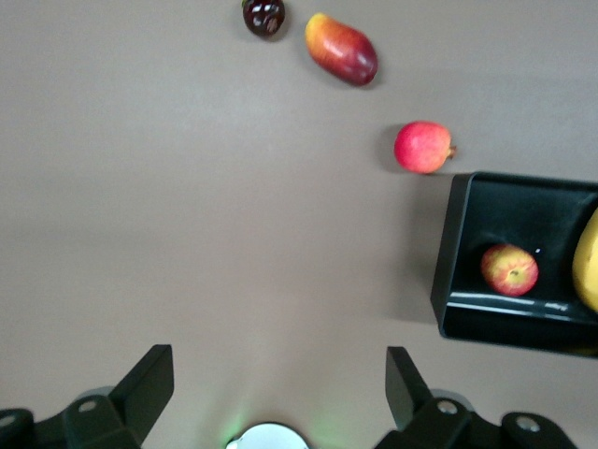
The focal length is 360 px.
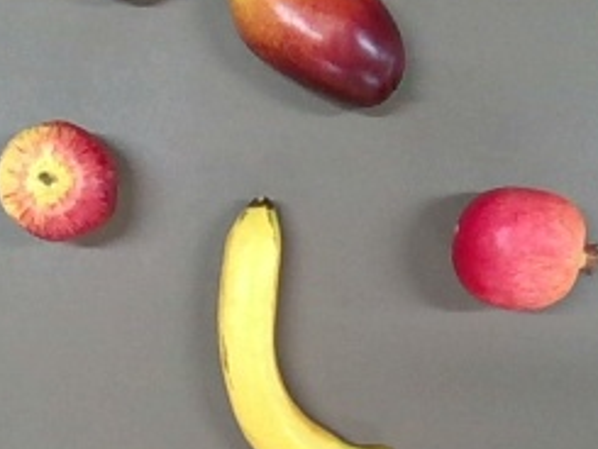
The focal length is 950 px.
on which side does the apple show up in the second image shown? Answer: left
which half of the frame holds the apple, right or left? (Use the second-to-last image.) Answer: right
